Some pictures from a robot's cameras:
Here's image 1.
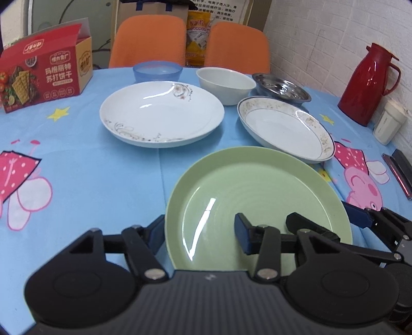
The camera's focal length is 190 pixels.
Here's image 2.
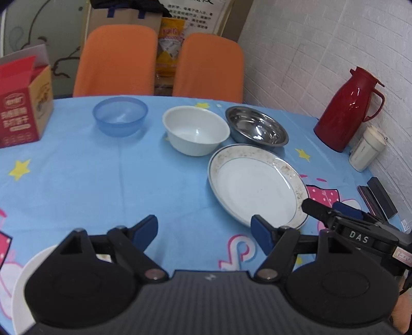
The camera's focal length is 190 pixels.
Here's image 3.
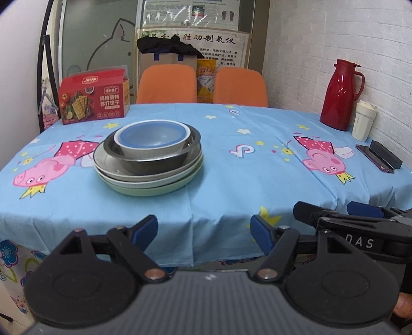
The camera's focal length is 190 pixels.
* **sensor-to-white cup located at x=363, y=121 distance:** 52.8 cm.
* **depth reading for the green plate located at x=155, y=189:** 23.5 cm.
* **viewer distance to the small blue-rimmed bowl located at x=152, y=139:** 30.4 cm.
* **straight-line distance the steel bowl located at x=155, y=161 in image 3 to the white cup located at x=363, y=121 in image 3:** 71.6 cm.
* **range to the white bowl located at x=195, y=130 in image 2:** 36.4 cm.
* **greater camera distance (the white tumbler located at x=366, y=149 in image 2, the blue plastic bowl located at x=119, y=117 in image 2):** The white tumbler.
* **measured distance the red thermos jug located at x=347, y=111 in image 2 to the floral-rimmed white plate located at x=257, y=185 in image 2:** 43.1 cm.
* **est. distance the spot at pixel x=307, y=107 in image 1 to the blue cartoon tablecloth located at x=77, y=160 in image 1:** 49.8 cm.
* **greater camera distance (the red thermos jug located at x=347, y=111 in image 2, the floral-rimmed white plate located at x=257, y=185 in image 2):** The red thermos jug.
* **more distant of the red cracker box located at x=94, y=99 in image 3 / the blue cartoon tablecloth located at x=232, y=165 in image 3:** The red cracker box.
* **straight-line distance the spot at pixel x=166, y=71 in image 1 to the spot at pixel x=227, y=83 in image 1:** 13.4 cm.
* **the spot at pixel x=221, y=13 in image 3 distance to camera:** 116.5 cm.
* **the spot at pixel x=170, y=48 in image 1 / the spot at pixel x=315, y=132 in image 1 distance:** 73.5 cm.
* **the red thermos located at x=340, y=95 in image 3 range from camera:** 58.8 cm.
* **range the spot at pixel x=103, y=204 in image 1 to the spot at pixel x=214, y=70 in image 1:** 33.1 cm.
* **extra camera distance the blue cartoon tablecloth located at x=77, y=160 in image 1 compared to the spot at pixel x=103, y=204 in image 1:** 2.9 cm.
